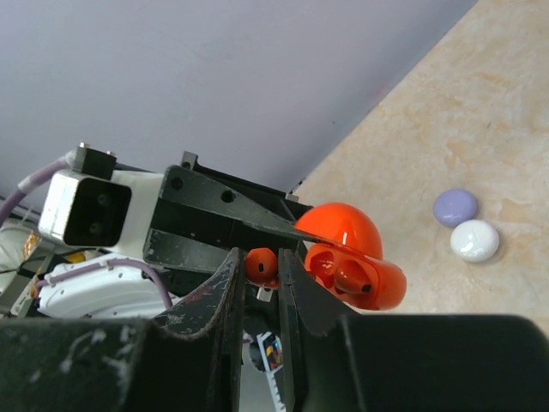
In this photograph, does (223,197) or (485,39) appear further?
(485,39)

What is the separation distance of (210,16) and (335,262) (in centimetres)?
52.0

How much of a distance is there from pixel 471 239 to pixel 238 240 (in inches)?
11.26

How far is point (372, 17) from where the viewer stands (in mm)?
602

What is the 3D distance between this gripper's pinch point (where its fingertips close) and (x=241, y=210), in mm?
51

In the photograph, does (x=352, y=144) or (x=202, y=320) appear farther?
(x=352, y=144)

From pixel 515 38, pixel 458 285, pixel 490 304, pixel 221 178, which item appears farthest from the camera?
pixel 515 38

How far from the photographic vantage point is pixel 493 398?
0.029 meters

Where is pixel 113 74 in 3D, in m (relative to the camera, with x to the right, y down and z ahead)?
(-0.259, -0.217, 0.538)

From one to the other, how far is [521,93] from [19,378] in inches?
21.90

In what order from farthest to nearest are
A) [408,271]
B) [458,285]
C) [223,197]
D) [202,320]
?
1. [408,271]
2. [458,285]
3. [223,197]
4. [202,320]

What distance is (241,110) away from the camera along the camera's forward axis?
0.633m

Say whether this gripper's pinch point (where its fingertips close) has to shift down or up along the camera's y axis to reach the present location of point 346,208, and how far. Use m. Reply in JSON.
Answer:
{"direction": "up", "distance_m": 0.020}

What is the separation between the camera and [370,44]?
62.9 cm

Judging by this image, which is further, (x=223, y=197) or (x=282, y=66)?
(x=282, y=66)

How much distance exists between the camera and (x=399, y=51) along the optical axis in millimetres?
654

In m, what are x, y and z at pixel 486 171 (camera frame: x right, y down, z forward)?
(0.267, -0.047, 0.418)

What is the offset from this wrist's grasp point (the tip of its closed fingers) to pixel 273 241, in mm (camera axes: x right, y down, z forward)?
(3, 2, 80)

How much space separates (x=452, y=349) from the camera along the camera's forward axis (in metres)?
0.032

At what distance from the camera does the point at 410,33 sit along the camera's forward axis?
638mm

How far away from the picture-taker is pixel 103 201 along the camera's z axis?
0.662 ft

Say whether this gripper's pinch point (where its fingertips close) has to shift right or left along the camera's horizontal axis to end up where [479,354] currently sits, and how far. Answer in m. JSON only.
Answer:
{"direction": "right", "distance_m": 0.023}

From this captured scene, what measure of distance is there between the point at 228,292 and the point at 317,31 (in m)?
0.605

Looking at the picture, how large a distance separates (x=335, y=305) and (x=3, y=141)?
0.682 m

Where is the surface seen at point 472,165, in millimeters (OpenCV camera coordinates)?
(259, -57, 436)

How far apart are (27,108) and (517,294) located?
72.1cm

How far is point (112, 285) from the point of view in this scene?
0.381m
